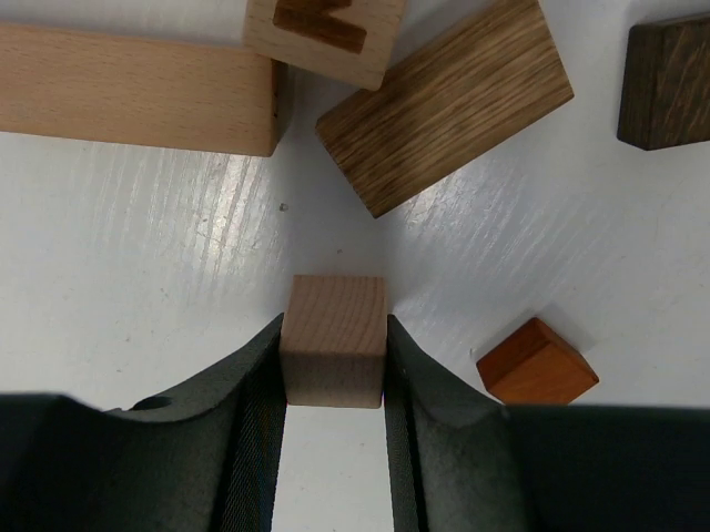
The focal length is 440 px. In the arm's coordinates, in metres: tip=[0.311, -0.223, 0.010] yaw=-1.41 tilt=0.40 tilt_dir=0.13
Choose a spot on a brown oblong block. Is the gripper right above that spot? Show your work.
Brown oblong block: pixel (334, 331)
Going straight down, the gripper lands at: (336, 320)
Gap right in the picture ≈ 0.001 m
Gap up in the picture ≈ 0.011 m, after correcting for the viewing angle (in raw pixels, the point is below the landing spot)
Picture right, in the arm's axes = (cos(yaw), sin(yaw)) = (cos(-1.41), sin(-1.41)) = (0.160, -0.987)
Picture up, in the arm's axes = (-sin(yaw), cos(yaw)) = (0.987, 0.160)
Move = gap right * picture right + gap up * picture up = 0.001 * (0.160, -0.987) + 0.011 * (0.987, 0.160) = (0.011, 0.001) m
Target = tip + move = (0.311, -0.223) + (0.011, 0.001) = (0.322, -0.222) m
Distance to move = sqrt(0.011^2 + 0.001^2) = 0.011 m
Lined up (within 0.02 m)? 0.011 < 0.02, so yes
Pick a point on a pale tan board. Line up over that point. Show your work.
Pale tan board: pixel (70, 83)
Going straight down, the gripper lands at: (336, 320)
Gap right in the picture ≈ -0.061 m
Gap up in the picture ≈ 0.077 m
Picture right, in the arm's axes = (cos(yaw), sin(yaw)) = (cos(-1.41), sin(-1.41)) = (0.160, -0.987)
Picture up, in the arm's axes = (-sin(yaw), cos(yaw)) = (0.987, 0.160)
Move = gap right * picture right + gap up * picture up = -0.061 * (0.160, -0.987) + 0.077 * (0.987, 0.160) = (0.066, 0.073) m
Target = tip + move = (0.311, -0.223) + (0.066, 0.073) = (0.377, -0.150) m
Distance to move = sqrt(0.066^2 + 0.073^2) = 0.098 m
Already lined up (within 0.02 m)? 0.098 >= 0.02, so no
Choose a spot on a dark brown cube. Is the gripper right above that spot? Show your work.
Dark brown cube: pixel (667, 78)
Going straight down, the gripper lands at: (336, 320)
Gap right in the picture ≈ 0.083 m
Gap up in the picture ≈ 0.078 m
Picture right, in the arm's axes = (cos(yaw), sin(yaw)) = (cos(-1.41), sin(-1.41)) = (0.160, -0.987)
Picture up, in the arm's axes = (-sin(yaw), cos(yaw)) = (0.987, 0.160)
Move = gap right * picture right + gap up * picture up = 0.083 * (0.160, -0.987) + 0.078 * (0.987, 0.160) = (0.090, -0.069) m
Target = tip + move = (0.311, -0.223) + (0.090, -0.069) = (0.401, -0.292) m
Distance to move = sqrt(0.090^2 + (-0.069)^2) = 0.113 m
Lined up (within 0.02 m)? 0.113 >= 0.02, so no
